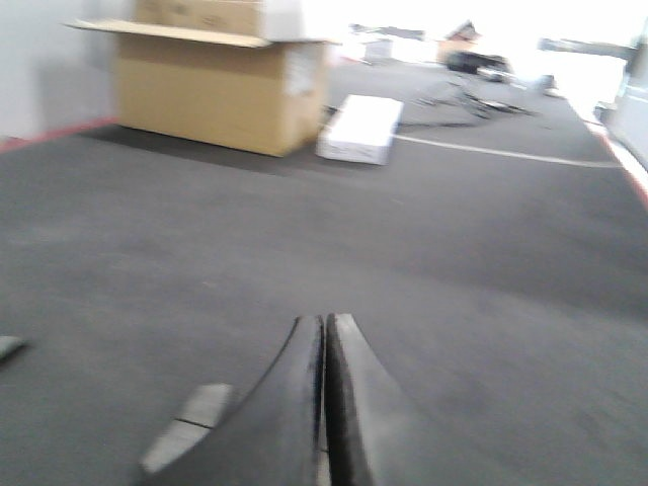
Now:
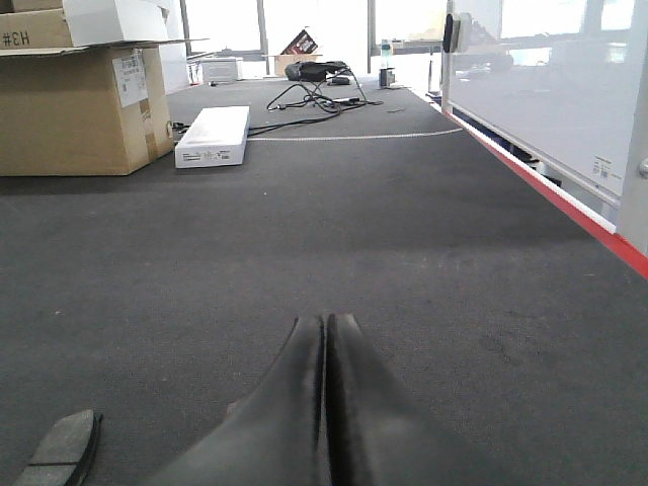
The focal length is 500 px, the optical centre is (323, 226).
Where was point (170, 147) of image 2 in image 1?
[317, 131]
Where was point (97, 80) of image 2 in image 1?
[271, 69]
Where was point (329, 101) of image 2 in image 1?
[482, 104]
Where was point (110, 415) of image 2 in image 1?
[238, 391]
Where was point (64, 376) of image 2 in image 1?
[209, 343]
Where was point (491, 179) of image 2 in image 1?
[638, 234]
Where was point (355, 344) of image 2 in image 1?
on the gripper
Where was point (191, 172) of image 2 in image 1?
[334, 164]
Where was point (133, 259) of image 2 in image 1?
[272, 246]
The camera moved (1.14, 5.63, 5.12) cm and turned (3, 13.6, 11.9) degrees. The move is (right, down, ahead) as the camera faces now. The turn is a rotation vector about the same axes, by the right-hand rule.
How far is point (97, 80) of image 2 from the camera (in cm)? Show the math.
Match in image 1: (271, 69)
Lens distortion: small
Without the rotation = (271, 69) rotated by (-3, -13.6, -11.9) degrees = (117, 116)
Disparity in y = 116 - 80 = 36 px
Pixels from centre = 116 - 226 = -110 px
Depth = (focal length × move down - pixels from centre × move ahead) / disparity = (500 × 5.63 - (-110) × 5.12) / 36 = (2815 - (-563.2)) / 36 = 3378.2 / 36 = 93.8 cm
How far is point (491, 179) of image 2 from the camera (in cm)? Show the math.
Match in image 1: (638, 234)
Lens distortion: small
Without the rotation = (638, 234) rotated by (-3, -13.6, -11.9) degrees = (490, 211)
Disparity in y = 211 - 179 = 32 px
Pixels from centre = 211 - 226 = -15 px
Depth = (focal length × move down - pixels from centre × move ahead) / disparity = (500 × 5.63 - (-15) × 5.12) / 32 = (2815 - (-76.8)) / 32 = 2891.8 / 32 = 90.4 cm
